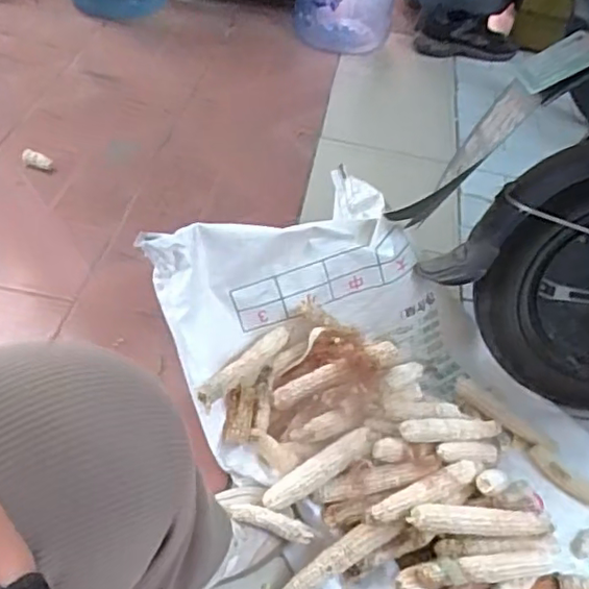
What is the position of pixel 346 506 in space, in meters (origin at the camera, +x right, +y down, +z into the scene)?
(0.060, 0.243, 0.728)

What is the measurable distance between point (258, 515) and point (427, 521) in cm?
18.9

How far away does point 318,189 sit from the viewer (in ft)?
4.389

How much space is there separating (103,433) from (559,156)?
0.678 metres

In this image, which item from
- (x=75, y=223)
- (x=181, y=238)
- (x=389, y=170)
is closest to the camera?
(x=181, y=238)

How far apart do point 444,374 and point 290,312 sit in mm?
267

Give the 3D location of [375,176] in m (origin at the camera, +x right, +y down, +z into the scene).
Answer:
(0.170, -0.247, 1.331)

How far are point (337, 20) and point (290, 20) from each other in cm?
14.4

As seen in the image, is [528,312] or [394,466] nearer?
[394,466]

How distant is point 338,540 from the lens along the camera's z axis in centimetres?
71.6

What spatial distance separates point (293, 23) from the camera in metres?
1.642

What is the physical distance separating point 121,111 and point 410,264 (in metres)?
0.781

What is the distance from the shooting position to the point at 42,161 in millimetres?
1169

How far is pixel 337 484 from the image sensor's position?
28.89 inches

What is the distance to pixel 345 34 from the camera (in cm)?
158.5

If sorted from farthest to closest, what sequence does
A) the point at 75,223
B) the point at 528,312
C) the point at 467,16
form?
the point at 467,16, the point at 75,223, the point at 528,312

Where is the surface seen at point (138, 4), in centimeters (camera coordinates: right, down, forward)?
(-43.2, -80.0, 174.7)

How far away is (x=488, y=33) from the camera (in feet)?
5.135

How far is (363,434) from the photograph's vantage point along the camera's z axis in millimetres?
736

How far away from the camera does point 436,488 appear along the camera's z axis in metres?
0.708

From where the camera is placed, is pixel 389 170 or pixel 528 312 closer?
pixel 528 312

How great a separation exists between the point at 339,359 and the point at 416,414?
11.3cm

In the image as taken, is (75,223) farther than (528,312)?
Yes
